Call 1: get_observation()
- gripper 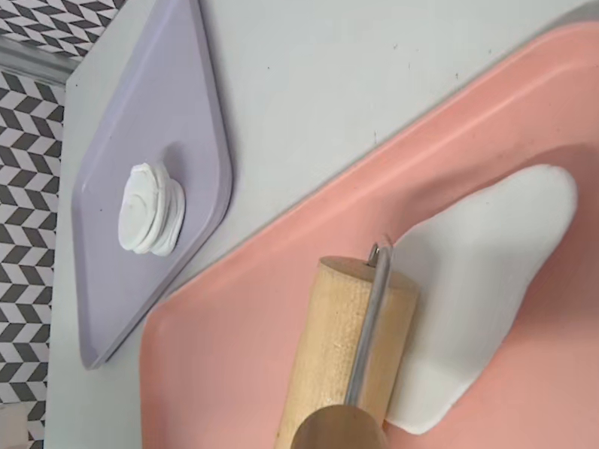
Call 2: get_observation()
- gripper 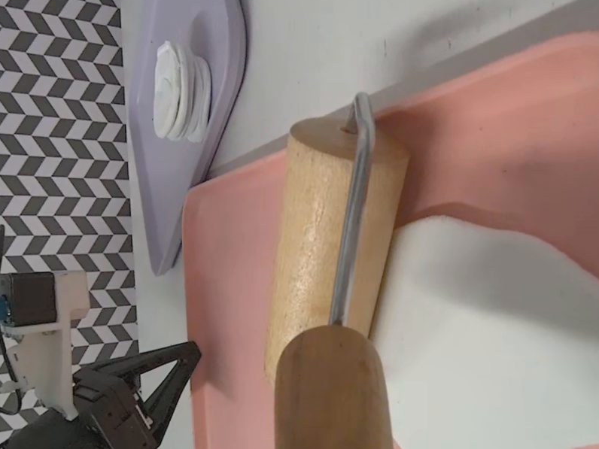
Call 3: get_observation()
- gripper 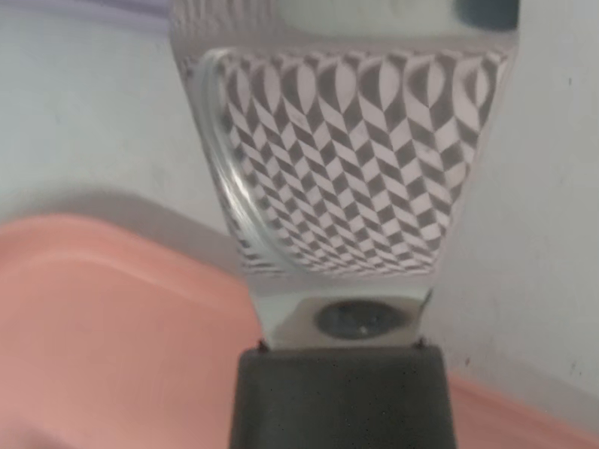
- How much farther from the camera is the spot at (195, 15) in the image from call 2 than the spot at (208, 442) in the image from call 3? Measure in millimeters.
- 241mm.
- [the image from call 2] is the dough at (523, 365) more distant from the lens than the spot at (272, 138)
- No.
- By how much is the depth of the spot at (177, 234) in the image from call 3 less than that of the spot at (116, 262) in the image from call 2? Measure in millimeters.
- 608mm.
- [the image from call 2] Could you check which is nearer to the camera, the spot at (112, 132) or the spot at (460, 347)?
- The spot at (460, 347).
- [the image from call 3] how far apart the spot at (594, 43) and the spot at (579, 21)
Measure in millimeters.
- 11mm.
